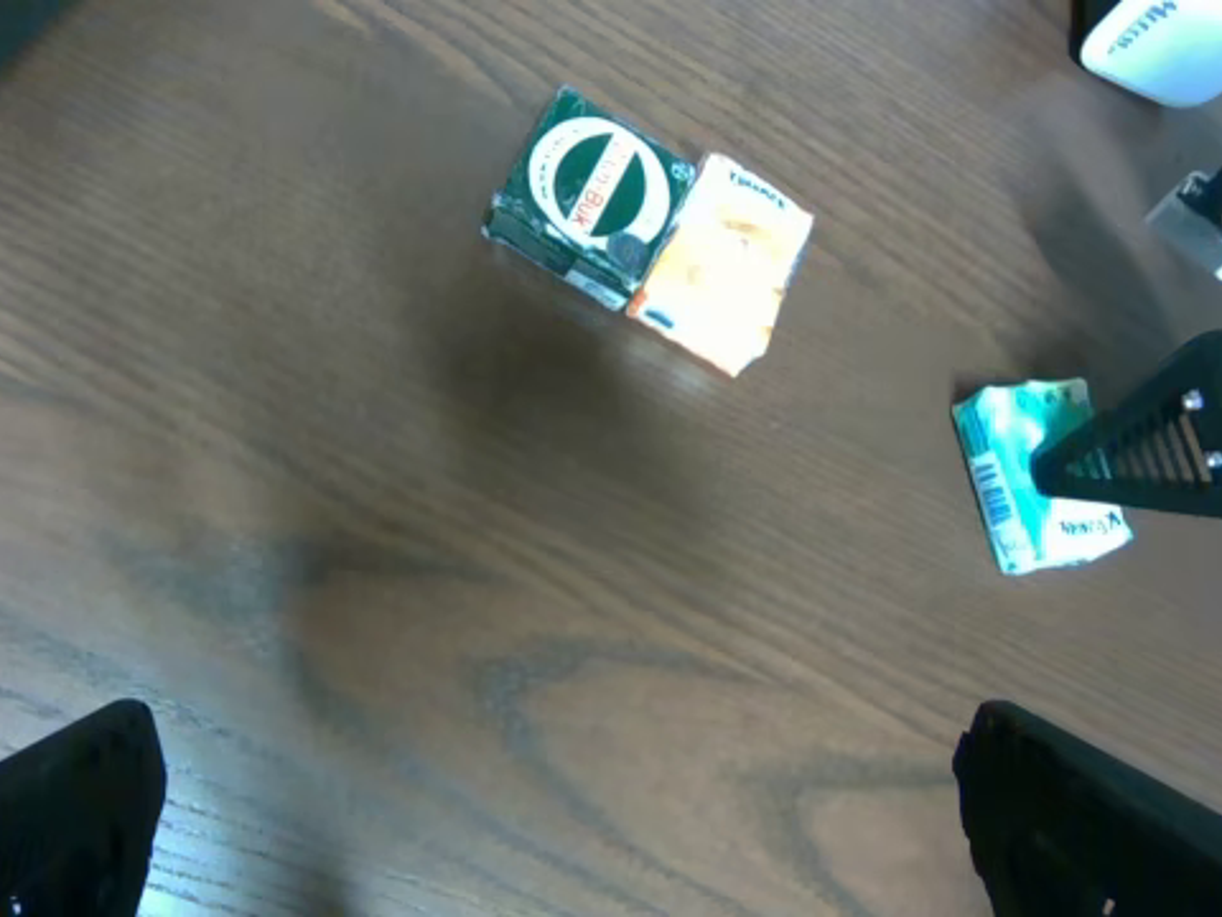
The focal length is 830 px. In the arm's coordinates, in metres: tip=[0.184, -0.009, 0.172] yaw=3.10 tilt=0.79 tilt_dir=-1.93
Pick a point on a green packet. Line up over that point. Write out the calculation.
Green packet: at (589, 199)
Spot straight below the gripper: (378, 718)
Offset right in the picture ≈ 0.061 m
Offset up in the picture ≈ 0.184 m
Picture right, in the arm's axes = (cos(yaw), sin(yaw)) = (cos(3.10), sin(3.10)) = (-0.999, 0.042)
Picture up, in the arm's axes = (-sin(yaw), cos(yaw)) = (-0.042, -0.999)
Move = offset right × picture right + offset up × picture up = 0.061 × (-0.999, 0.042) + 0.184 × (-0.042, -0.999) = (-0.069, -0.181) m
New position = tip + move = (0.184, -0.009) + (-0.069, -0.181) = (0.115, -0.190) m
Length of the move = √((-0.069)² + (-0.181)²) = 0.194 m
Lined up to begin with (within 0.02 m)? 0.194 ≥ 0.02, so no
